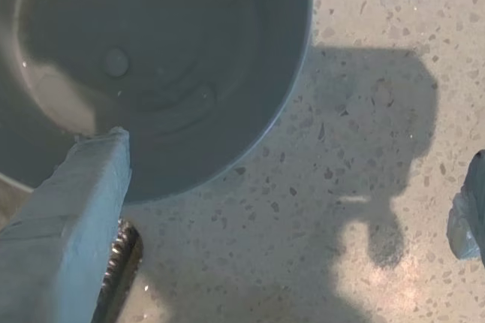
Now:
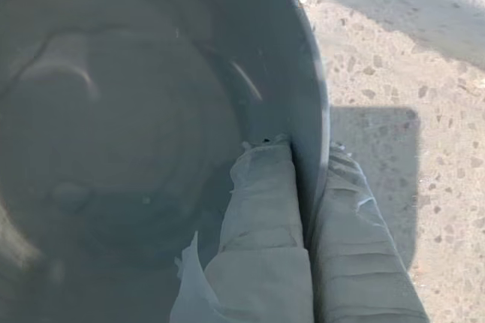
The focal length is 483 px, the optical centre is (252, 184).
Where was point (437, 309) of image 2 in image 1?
[430, 150]
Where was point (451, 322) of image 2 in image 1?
[441, 163]
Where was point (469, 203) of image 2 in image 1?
[465, 55]
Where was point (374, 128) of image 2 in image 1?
out of view
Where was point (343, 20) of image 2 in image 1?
out of view
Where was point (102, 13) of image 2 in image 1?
out of view
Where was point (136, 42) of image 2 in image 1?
out of view
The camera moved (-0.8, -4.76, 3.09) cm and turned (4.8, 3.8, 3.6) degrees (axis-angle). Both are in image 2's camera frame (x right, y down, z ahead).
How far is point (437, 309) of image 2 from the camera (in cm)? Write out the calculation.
In image 1: (430, 150)
Lens distortion: small
Corrected for the turn = (430, 150) rotated by (-4.8, -3.8, -3.6) degrees = (393, 181)
Shift in y = 181 - 309 = -128 px
Pixels from centre = 181 - 184 = -3 px
Depth = (focal length · move down - pixels from centre · move ahead) / shift = (483 · (-4.76) - (-3) · 3.09) / (-128) = (-2299.08 - (-9.27)) / (-128) = -2289.81 / (-128) = 17.9 cm
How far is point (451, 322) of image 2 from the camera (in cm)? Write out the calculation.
In image 1: (441, 163)
Lens distortion: small
Corrected for the turn = (441, 163) rotated by (-4.8, -3.8, -3.6) degrees = (404, 193)
Shift in y = 193 - 322 = -129 px
Pixels from centre = 193 - 184 = 9 px
Depth = (focal length · move down - pixels from centre · move ahead) / shift = (483 · (-4.76) - 9 · 3.09) / (-129) = (-2299.08 - 27.81) / (-129) = -2326.89 / (-129) = 18.0 cm
